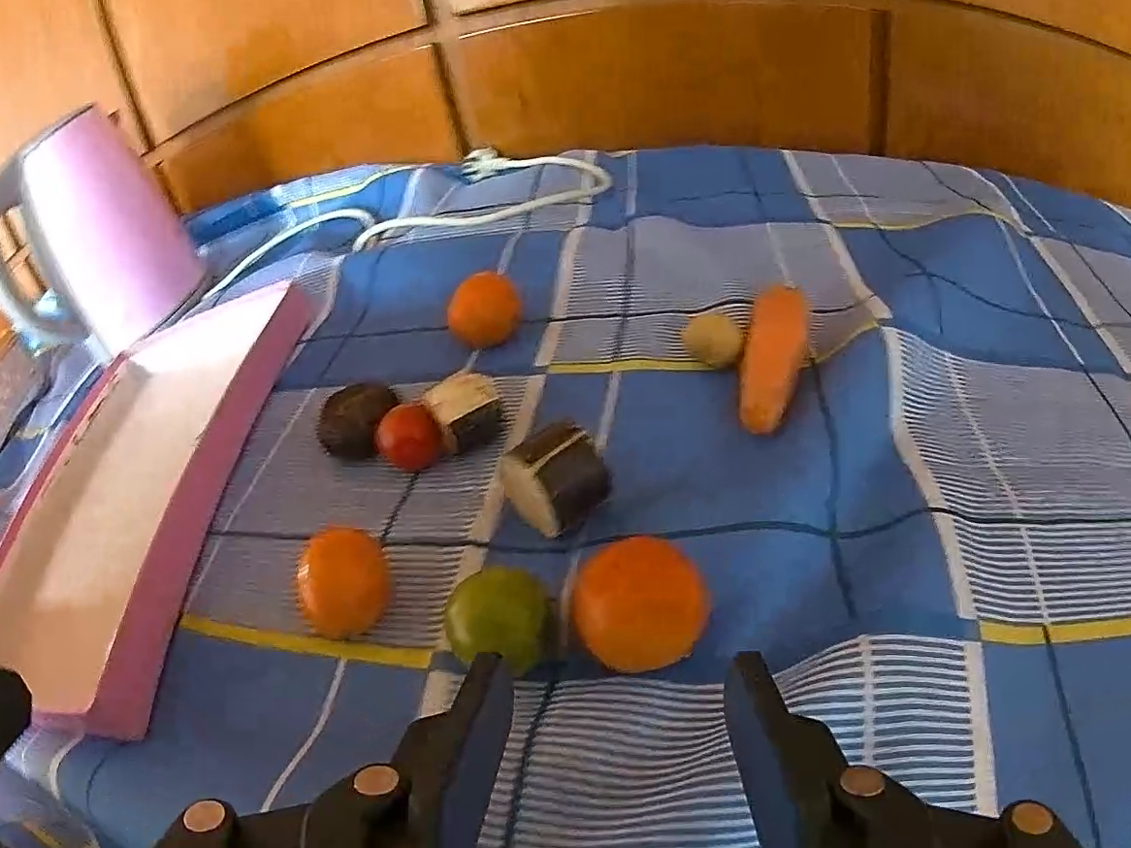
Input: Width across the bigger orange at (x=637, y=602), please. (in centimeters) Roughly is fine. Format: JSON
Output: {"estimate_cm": 4}
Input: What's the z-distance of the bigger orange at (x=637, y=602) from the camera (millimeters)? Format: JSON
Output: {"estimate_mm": 159}
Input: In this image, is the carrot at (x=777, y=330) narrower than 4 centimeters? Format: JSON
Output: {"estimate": true}
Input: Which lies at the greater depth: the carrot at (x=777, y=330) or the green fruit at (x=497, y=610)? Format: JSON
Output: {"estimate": "carrot"}
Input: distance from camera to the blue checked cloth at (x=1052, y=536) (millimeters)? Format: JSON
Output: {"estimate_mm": 180}
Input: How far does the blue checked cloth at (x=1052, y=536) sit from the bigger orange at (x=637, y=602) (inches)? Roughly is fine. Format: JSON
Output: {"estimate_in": 6}
